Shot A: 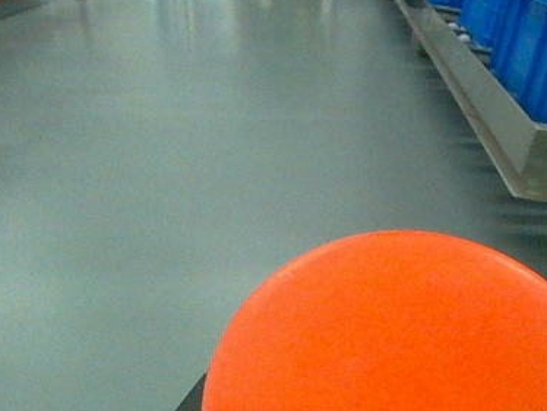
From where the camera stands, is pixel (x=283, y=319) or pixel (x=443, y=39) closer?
Pixel (x=283, y=319)
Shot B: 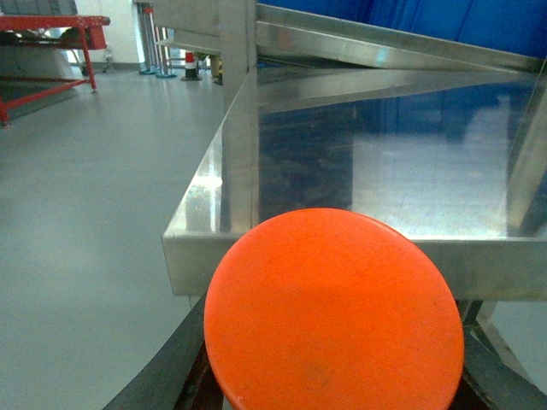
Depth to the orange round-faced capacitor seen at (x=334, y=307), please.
Roughly 2.5 inches
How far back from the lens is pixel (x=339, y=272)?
Roughly 2.5 inches
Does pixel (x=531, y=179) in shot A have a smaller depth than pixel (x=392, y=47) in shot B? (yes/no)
No
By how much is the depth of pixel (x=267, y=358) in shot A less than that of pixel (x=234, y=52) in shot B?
22.5 inches
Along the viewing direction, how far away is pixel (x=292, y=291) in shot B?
Roughly 2.5 inches
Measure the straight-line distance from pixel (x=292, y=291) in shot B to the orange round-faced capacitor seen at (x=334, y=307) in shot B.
Roughly 0.3 inches
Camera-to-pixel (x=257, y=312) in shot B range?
Roughly 2.5 inches
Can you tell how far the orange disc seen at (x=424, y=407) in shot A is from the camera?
Roughly 2.4 inches
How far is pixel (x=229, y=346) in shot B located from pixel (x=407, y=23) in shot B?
Roughly 32.1 inches
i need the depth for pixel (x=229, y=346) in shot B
Roughly 2.5 inches
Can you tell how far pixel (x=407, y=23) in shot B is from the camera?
Roughly 27.8 inches
